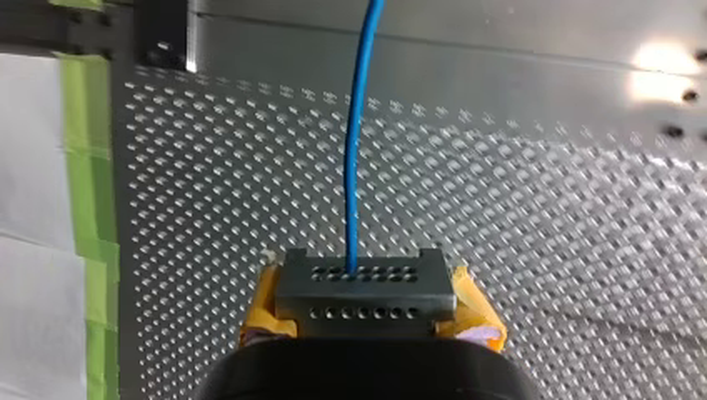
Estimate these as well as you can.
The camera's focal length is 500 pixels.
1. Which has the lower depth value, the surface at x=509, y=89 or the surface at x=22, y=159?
the surface at x=509, y=89
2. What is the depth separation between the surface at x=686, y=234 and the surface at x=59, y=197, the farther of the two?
about 0.098m
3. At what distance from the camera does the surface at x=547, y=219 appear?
about 0.449m
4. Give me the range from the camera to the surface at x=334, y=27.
about 0.424m
